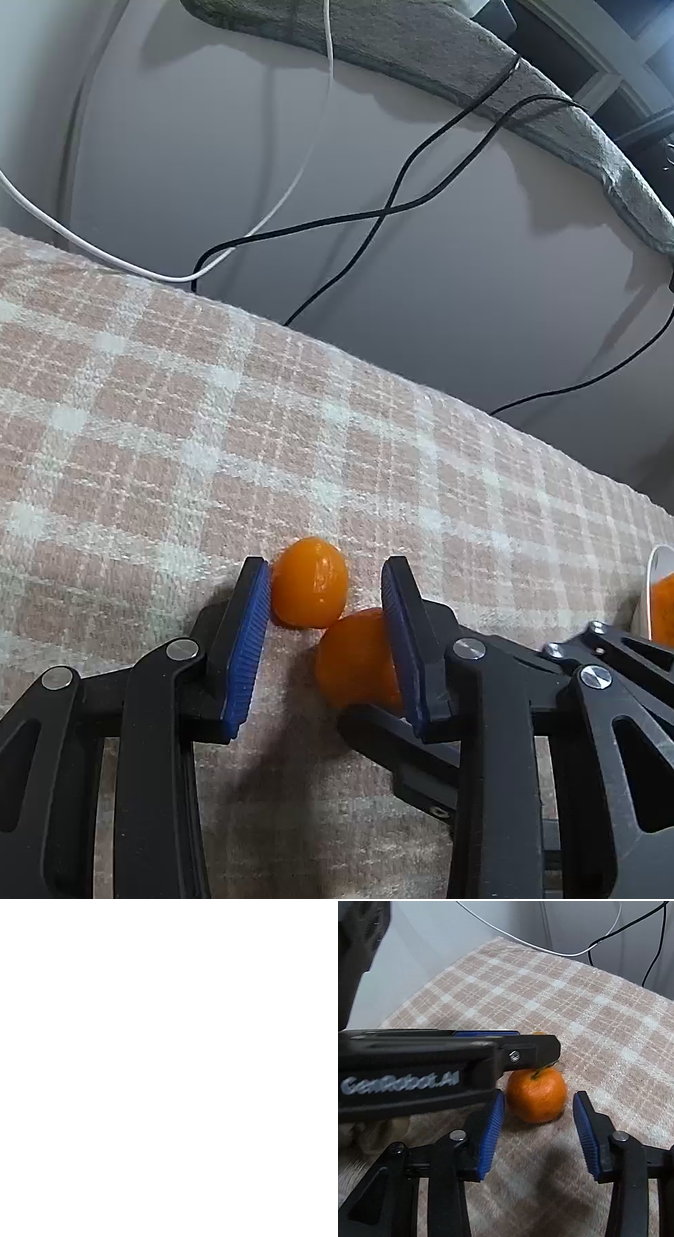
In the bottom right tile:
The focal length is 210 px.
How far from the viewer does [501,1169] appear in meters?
0.125

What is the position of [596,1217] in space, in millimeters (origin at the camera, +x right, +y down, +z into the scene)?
(47, 90, 92)

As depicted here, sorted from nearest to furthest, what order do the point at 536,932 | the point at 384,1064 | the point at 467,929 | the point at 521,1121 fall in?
1. the point at 384,1064
2. the point at 521,1121
3. the point at 467,929
4. the point at 536,932

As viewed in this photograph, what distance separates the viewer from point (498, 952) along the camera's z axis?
251 mm

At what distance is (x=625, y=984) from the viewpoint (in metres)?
0.164

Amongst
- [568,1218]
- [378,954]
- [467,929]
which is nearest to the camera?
[568,1218]

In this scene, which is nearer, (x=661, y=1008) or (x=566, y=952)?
(x=661, y=1008)

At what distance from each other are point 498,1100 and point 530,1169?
0.161 feet

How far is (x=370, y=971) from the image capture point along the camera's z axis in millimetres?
203

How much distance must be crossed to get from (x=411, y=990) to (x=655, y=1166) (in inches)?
12.22

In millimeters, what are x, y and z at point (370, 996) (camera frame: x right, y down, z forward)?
(-180, -85, 222)

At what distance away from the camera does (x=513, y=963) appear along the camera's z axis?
22.9cm

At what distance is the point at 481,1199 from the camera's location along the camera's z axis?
117 millimetres

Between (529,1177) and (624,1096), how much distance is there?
0.263 feet

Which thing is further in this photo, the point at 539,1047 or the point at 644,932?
the point at 644,932

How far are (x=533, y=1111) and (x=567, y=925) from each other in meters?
0.361

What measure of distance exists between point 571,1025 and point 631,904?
0.776 ft

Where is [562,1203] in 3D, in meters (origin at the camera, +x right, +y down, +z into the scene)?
(0.030, 0.081, 0.103)

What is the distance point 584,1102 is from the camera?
0.101 metres

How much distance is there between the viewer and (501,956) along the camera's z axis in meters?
0.244

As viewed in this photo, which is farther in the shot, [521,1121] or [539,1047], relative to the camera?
[521,1121]

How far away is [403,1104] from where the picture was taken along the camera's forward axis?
0.157 ft
